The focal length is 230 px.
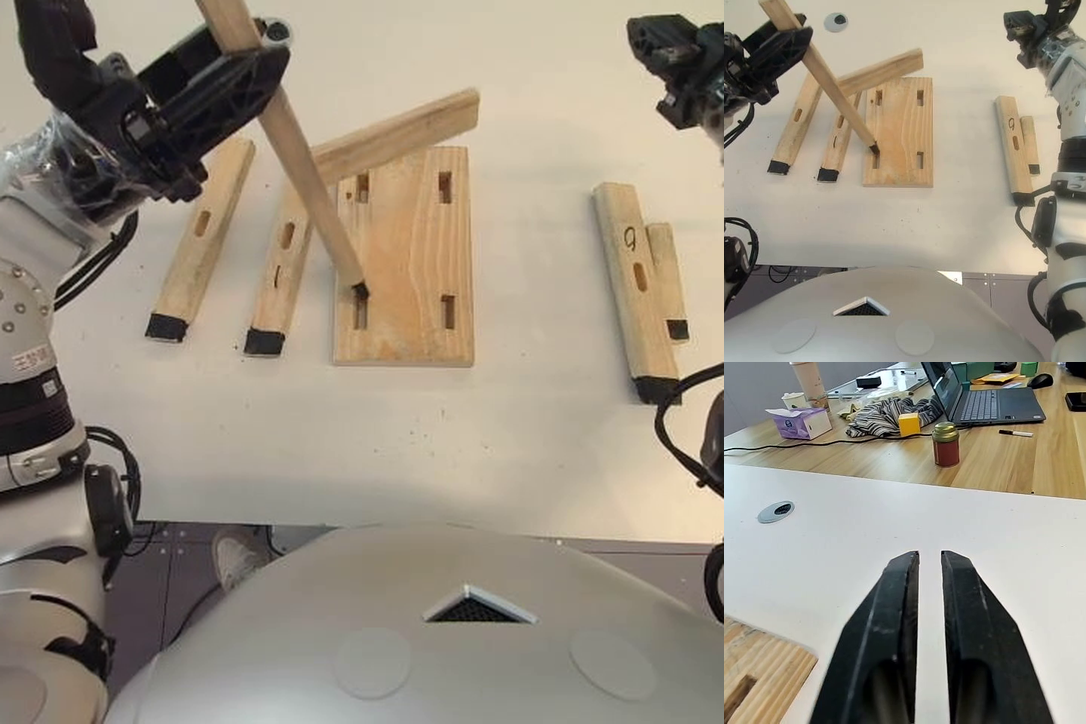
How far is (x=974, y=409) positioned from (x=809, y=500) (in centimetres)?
54.0

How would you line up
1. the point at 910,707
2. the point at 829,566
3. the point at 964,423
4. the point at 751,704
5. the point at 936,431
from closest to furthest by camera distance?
1. the point at 910,707
2. the point at 751,704
3. the point at 829,566
4. the point at 936,431
5. the point at 964,423

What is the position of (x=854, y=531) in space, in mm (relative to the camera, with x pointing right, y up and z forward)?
(-74, 17, 347)

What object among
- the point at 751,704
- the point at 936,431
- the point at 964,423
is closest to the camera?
the point at 751,704

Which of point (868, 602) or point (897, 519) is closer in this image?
point (868, 602)

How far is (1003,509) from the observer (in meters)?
0.325

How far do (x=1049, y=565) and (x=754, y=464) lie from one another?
2.349 feet

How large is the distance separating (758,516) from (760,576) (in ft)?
0.517

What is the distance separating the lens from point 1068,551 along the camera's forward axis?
24.9 centimetres

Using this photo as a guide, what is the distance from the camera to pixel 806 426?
0.678 m

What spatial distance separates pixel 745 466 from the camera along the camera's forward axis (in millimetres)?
609

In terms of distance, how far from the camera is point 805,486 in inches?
18.79

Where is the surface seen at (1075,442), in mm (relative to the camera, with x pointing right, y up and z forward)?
(355, 210, 454)

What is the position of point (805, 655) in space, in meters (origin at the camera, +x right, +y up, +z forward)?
(-0.084, -0.096, 0.201)

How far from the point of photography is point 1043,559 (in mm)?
248

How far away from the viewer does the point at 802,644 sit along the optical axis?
227 mm

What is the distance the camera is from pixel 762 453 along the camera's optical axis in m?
0.698

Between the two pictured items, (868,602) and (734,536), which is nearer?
(868,602)

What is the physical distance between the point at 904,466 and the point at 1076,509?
0.335 metres

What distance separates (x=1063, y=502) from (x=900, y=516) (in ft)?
0.784

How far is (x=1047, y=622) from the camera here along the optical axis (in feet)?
0.646

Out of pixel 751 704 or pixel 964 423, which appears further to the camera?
pixel 964 423

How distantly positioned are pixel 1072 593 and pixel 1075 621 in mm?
30
